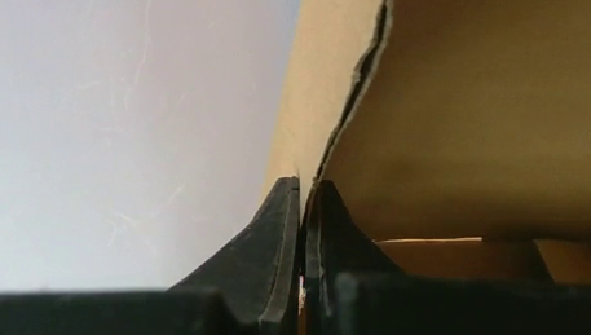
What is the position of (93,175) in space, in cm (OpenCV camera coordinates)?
(-21.2, 0.7, 58.8)

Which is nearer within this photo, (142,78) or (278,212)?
(278,212)

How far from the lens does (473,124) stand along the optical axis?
0.218 meters

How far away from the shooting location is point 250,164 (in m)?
0.637

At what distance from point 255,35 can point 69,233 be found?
0.290m

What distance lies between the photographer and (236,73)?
23.99 inches

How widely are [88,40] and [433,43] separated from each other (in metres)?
0.464

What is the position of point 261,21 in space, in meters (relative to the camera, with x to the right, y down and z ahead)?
(-0.037, -0.162, 0.605)

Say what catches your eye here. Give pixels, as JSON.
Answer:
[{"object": "box panel", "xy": [369, 80]}]

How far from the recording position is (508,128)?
0.219 meters

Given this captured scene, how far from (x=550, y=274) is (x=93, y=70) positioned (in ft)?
1.521

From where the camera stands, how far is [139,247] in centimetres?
61.9

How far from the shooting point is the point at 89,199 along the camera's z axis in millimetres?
593

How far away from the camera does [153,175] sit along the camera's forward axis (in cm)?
60.7

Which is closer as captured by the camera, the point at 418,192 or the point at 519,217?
the point at 418,192

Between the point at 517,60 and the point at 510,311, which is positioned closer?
the point at 510,311

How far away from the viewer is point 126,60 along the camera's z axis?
57.3cm
